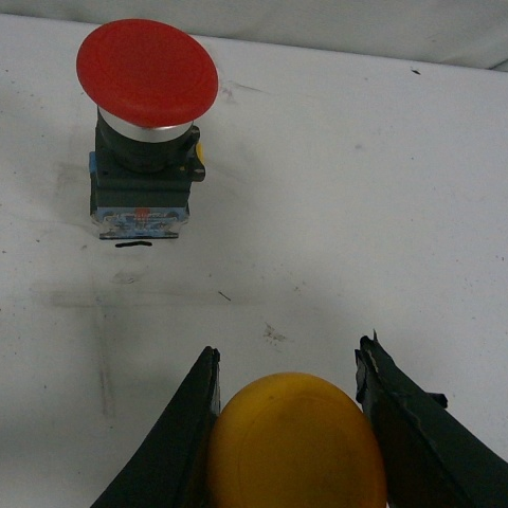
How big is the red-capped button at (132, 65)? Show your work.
Physical size ≈ 3.7 cm
Edges: (83, 41), (210, 104)
Size in pixels = √((210 − 83)² + (104 − 41)²) = 142 px
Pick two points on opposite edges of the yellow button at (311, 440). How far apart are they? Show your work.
Physical size ≈ 3.2 cm
Edges: (210, 440), (376, 440)
Size in pixels = 376 − 210 = 166 px
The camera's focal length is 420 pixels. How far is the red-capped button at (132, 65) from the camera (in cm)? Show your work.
Depth = focal length × physical size ÷ size in pixels = 420 × 3.7 ÷ 142 = 10.9 cm
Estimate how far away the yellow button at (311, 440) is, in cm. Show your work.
Depth = focal length × physical size ÷ size in pixels = 420 × 3.2 ÷ 166 = 8.1 cm
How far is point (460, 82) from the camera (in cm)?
28.5
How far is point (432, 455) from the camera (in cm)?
6.7
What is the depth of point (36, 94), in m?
0.190
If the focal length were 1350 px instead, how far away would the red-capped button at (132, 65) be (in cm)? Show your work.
Depth = focal length × physical size ÷ size in pixels = 1350 × 3.7 ÷ 142 = 35.2 cm
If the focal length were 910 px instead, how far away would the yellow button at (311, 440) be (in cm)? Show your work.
Depth = focal length × physical size ÷ size in pixels = 910 × 3.2 ÷ 166 = 17.5 cm
